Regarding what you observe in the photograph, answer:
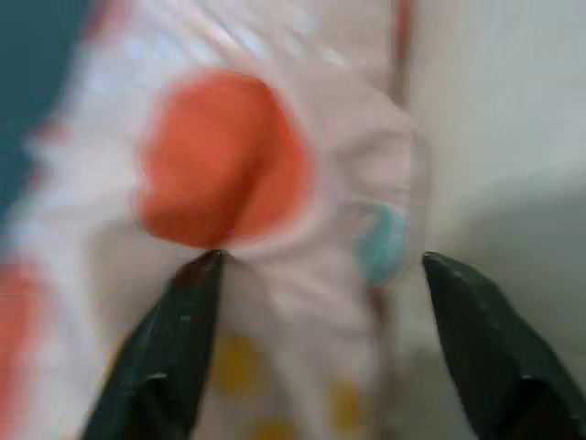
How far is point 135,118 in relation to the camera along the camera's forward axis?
0.120m

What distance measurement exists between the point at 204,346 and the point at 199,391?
1.1 cm

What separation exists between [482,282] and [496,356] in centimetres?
1.9

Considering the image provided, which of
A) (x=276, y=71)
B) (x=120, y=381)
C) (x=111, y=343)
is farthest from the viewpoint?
(x=276, y=71)

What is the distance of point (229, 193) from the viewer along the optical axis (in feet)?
0.361

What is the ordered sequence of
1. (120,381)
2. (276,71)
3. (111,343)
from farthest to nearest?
(276,71), (111,343), (120,381)

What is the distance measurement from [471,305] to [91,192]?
4.30 inches

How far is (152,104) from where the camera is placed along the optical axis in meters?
0.120

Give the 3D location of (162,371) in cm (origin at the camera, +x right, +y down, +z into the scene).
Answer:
(-2.5, 2.9, 7.0)

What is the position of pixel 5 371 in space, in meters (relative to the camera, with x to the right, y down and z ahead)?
(-0.075, 0.040, 0.096)

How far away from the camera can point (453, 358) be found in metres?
0.095

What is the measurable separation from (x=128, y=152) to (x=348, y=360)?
9.3cm

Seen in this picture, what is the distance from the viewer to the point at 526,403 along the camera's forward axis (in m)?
0.072

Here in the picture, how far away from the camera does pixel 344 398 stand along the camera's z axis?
0.368 ft

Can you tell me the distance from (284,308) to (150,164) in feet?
0.195

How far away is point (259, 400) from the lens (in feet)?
0.349

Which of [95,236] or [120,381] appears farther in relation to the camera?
[95,236]

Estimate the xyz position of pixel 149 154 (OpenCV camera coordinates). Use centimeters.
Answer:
(-4.4, -1.9, 11.2)

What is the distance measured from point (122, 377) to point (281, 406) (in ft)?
0.178

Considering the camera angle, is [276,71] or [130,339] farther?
[276,71]

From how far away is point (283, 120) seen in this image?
11.8 centimetres

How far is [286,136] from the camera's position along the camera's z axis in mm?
117

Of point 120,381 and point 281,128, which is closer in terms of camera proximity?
point 120,381
